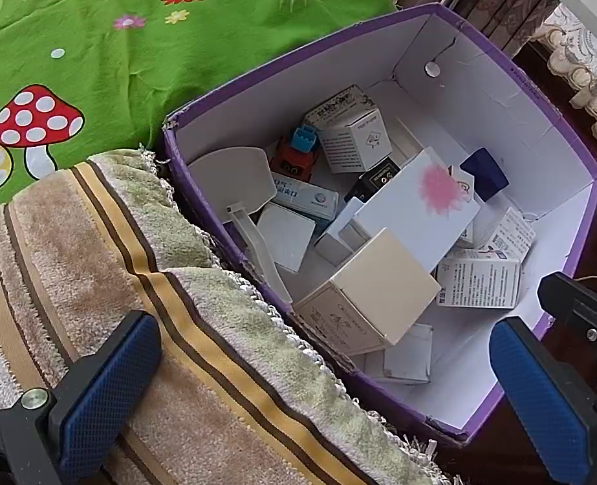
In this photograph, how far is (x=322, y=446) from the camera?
0.103m

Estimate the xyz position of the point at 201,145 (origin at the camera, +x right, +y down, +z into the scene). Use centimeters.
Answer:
(-6.4, -6.2, 24.8)

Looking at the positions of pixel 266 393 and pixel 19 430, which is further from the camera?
pixel 266 393

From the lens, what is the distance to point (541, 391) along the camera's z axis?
77mm

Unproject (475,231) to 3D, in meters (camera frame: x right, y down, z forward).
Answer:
(0.175, -0.009, 0.371)

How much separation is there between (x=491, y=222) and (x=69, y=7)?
0.436 metres

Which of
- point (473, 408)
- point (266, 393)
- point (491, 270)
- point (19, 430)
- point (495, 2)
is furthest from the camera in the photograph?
point (495, 2)

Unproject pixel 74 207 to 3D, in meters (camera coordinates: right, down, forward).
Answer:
(-0.084, -0.011, 0.132)

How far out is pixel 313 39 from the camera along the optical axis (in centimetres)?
25.9

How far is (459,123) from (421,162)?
0.508ft

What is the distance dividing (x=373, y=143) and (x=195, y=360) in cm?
24.8

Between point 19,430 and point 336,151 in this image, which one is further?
point 336,151

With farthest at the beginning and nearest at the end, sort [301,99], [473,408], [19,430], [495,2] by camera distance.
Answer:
[495,2] → [301,99] → [473,408] → [19,430]

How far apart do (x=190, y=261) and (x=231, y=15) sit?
0.203 m

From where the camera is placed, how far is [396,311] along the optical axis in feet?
0.707

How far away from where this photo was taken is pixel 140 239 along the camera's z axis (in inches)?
5.27

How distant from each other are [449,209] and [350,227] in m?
0.077

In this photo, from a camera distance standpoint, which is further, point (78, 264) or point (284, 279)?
point (284, 279)

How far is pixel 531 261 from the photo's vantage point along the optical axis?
32.4cm

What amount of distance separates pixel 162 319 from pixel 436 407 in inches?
8.38

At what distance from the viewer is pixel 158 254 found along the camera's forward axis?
0.134 m

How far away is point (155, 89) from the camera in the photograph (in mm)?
211

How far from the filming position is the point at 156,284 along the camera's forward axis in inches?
4.82
